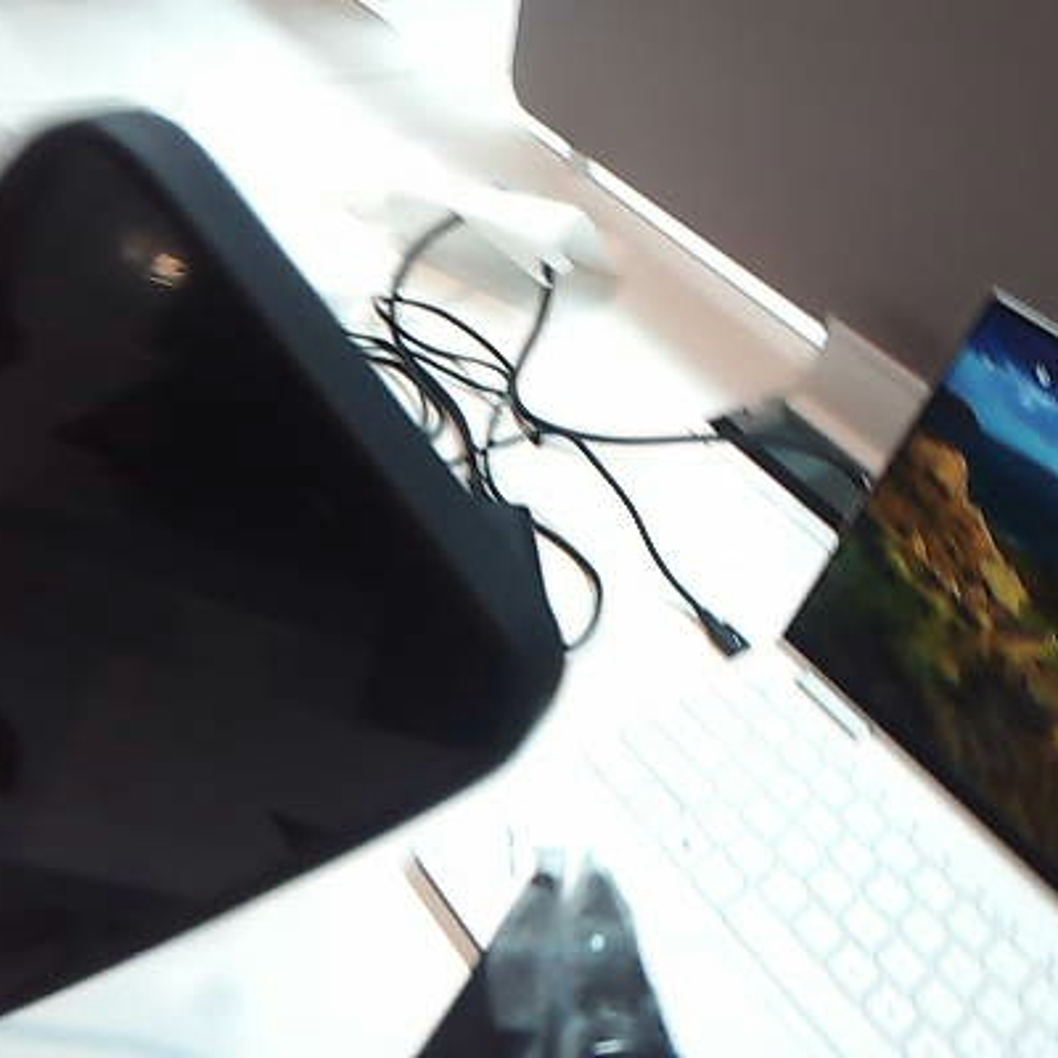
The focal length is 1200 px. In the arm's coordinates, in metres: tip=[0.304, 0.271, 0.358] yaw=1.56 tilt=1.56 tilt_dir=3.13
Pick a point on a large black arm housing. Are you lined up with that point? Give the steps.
Large black arm housing: pixel (160, 585)
Going straight down, the gripper lands: below the image
Gap right in the image ≈ -0.048 m
Gap up in the image ≈ 0.044 m
Image right, in the arm's axes = (cos(yaw), sin(yaw)) = (cos(1.56), sin(1.56)) = (0.011, 1.000)
Image up, in the arm's axes = (-sin(yaw), cos(yaw)) = (-1.000, 0.011)
Move = gap right · image right + gap up · image up = -0.048 · (0.011, 1.000) + 0.044 · (-1.000, 0.011) = (-0.045, -0.048) m
Target = tip + move = (0.304, 0.271) + (-0.045, -0.048) = (0.259, 0.223) m
Length of the move = √((-0.045)² + (-0.048)²) = 0.066 m
Lined up (within 0.02 m)? 0.066 ≥ 0.02, so no
